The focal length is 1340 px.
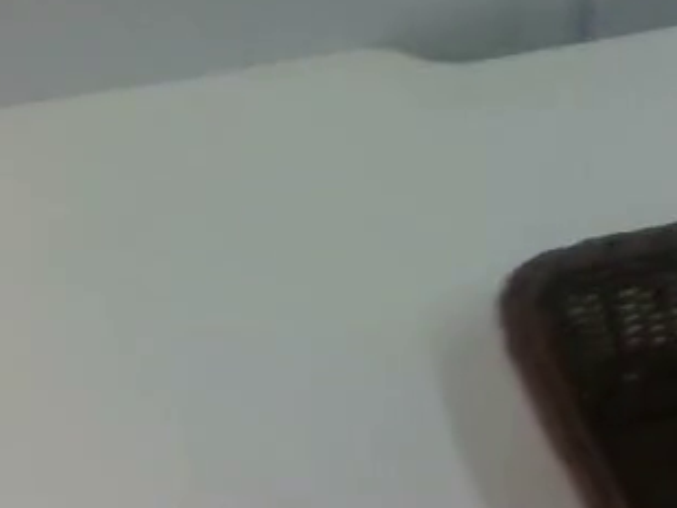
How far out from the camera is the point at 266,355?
0.623 m

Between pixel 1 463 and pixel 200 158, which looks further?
pixel 200 158

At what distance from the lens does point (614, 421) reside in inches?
22.94

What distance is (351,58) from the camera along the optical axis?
781 mm

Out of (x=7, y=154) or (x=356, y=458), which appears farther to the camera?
(x=7, y=154)

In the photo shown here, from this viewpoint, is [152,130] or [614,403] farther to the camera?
[152,130]

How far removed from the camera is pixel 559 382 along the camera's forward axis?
0.533 m

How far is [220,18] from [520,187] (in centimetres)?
19.6

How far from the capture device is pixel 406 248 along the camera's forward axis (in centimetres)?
66.9

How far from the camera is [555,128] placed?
0.731 metres

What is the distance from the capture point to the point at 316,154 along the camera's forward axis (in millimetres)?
721

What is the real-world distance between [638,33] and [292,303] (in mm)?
316

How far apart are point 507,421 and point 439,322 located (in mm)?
65

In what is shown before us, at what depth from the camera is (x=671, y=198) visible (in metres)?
0.689

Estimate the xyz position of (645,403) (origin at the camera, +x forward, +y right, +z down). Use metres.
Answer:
(0.589, 0.133, 0.065)

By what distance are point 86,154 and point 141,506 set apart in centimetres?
23.3

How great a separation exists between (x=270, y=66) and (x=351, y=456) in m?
0.280

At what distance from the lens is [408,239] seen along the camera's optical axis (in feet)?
2.211

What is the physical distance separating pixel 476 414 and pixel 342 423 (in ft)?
0.194

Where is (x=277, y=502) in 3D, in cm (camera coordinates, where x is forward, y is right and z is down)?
(56.7, -2.6, 10.5)

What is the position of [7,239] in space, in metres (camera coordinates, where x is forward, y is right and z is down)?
(0.683, -0.169, -0.007)
